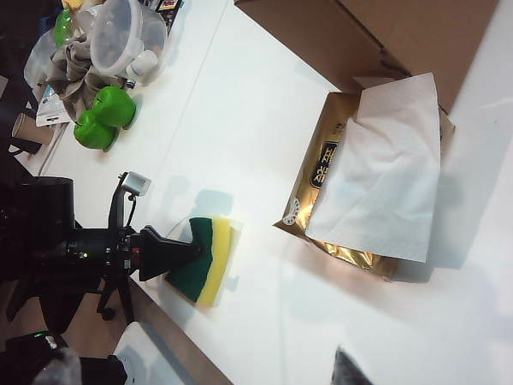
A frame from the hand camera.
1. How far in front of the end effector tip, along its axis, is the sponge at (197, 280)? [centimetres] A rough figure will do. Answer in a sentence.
Measured along the approach axis, the fingertips are short of the sponge at (197, 280) by 30 centimetres.
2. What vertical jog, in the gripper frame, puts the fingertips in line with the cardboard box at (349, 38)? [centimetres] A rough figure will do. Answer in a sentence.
The TCP, moving up or down in the end effector's frame to center on the cardboard box at (349, 38), needs to go 4 centimetres up.
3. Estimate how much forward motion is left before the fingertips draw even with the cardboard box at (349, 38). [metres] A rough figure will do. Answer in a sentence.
The forward offset of the cardboard box at (349, 38) from the gripper's fingertips along the gripper's axis is 0.22 metres.
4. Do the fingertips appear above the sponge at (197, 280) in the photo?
No.
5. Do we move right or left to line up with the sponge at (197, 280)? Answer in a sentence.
The lateral correction needed for the sponge at (197, 280) is to the left.
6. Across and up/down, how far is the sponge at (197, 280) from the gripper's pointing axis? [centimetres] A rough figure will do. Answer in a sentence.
In the gripper's frame, pointing the fingers straight at the sponge at (197, 280) calls for a shift of 6 centimetres left and 26 centimetres down.
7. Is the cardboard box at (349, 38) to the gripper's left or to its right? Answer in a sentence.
The side of the gripper that the cardboard box at (349, 38) is on is the right.
